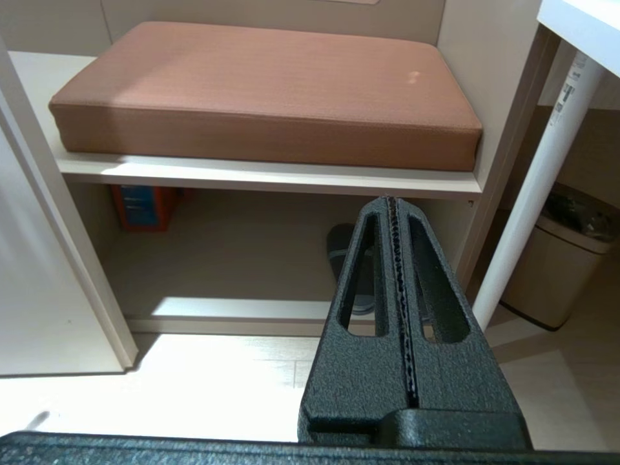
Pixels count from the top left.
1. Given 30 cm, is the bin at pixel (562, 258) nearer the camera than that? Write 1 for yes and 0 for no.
0
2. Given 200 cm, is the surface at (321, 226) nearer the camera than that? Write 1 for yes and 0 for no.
1
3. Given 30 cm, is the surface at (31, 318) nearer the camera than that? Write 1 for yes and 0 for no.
0
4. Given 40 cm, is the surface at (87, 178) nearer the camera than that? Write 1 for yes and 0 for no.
0
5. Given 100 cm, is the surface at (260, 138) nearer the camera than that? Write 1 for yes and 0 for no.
1
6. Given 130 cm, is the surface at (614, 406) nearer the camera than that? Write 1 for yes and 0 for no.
1
